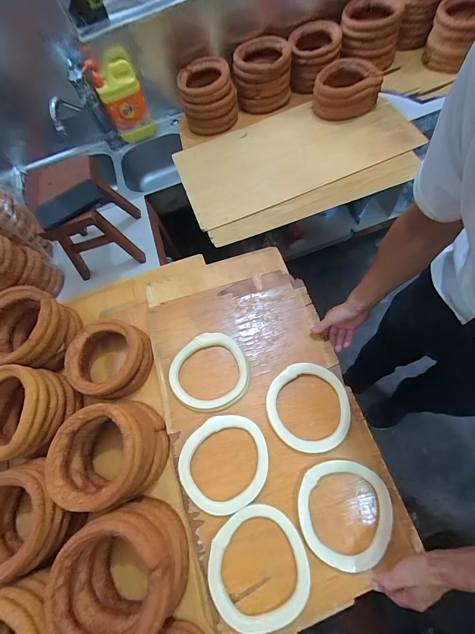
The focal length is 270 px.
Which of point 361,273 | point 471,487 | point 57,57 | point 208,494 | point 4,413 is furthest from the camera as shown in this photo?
point 361,273

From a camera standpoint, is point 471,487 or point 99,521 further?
point 471,487

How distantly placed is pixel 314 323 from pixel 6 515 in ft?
2.927

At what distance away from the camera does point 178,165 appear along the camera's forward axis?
99.5 cm

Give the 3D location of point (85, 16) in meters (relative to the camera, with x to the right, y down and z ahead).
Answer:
(-0.496, -0.981, 0.892)

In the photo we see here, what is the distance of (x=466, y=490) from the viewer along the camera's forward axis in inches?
46.58

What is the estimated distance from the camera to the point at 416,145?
3.088 ft

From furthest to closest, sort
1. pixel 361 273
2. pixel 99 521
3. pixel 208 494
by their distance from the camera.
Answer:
pixel 361 273 → pixel 208 494 → pixel 99 521

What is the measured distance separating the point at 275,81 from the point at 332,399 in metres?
1.160

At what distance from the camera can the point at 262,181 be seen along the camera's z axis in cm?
94.6

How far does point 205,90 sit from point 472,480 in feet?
6.299

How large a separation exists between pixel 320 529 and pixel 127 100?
4.800 feet

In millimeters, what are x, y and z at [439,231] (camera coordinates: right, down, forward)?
(330, -140, 447)

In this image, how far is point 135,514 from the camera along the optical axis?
52.5 centimetres

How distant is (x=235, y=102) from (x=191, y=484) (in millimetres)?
1294

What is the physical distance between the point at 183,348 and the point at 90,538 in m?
0.407

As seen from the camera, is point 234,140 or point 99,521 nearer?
point 99,521

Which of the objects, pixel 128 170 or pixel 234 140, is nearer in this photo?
pixel 234 140

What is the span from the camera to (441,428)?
49.99 inches

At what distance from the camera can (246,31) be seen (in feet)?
3.426

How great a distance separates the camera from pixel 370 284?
58.6 cm

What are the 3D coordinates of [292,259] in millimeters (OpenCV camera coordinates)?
(321, -333, 1597)

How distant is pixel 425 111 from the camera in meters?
1.022
